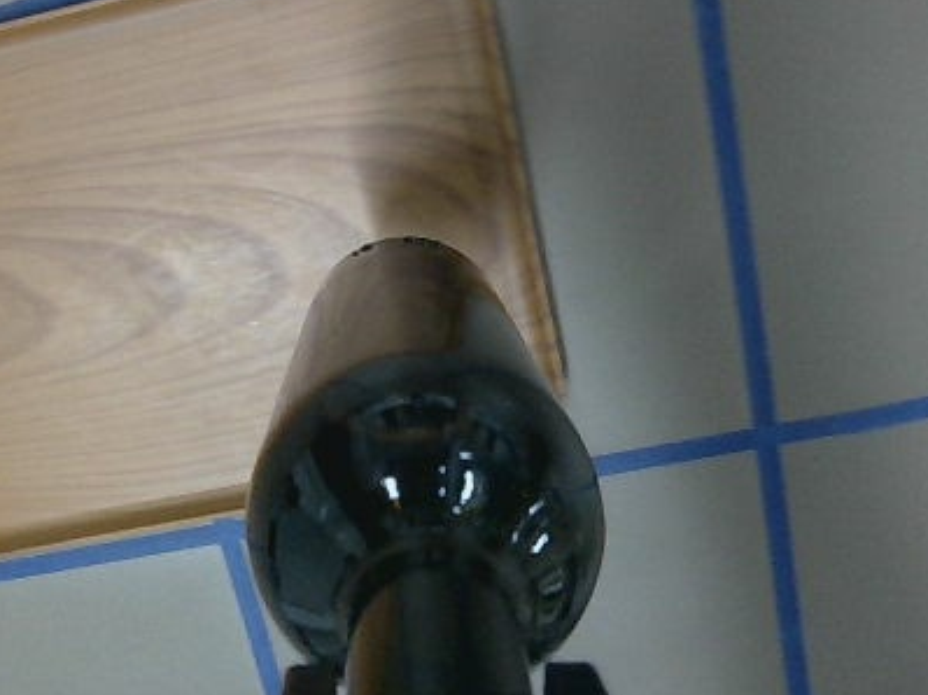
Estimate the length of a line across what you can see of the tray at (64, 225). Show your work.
Real size: about 22.3 cm
Edge pixels: (99, 3), (227, 512)
Size in pixels = sqrt((227 - 99)^2 + (512 - 3)^2) = 525 px
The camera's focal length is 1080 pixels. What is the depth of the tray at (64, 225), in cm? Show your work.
Depth = focal length * real size / size in pixels = 1080 * 22.3 / 525 = 45.9 cm
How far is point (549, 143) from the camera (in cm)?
42.8
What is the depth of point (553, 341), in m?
0.449
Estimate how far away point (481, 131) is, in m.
0.425
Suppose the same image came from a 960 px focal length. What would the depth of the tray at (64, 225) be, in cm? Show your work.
Depth = focal length * real size / size in pixels = 960 * 22.3 / 525 = 40.8 cm
